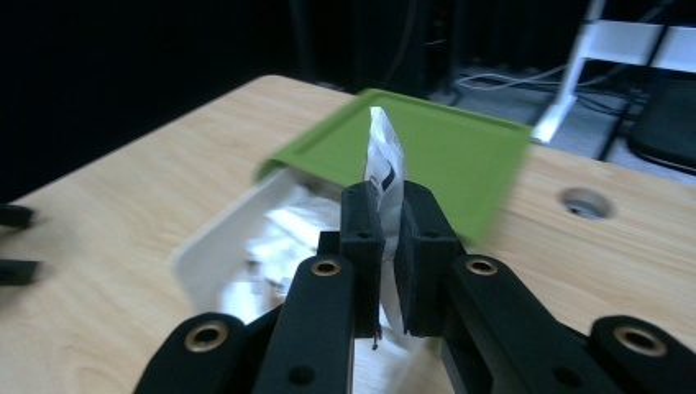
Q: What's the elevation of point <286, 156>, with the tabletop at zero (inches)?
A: 5.0 inches
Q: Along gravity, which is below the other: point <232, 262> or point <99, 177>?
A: point <99, 177>
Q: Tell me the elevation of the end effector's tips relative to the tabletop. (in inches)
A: 7.0 inches
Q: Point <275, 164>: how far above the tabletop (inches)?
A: 4.8 inches
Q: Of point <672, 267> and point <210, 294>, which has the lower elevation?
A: point <672, 267>
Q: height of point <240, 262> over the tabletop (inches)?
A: 2.9 inches
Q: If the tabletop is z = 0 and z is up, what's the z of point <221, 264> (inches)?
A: 3.3 inches
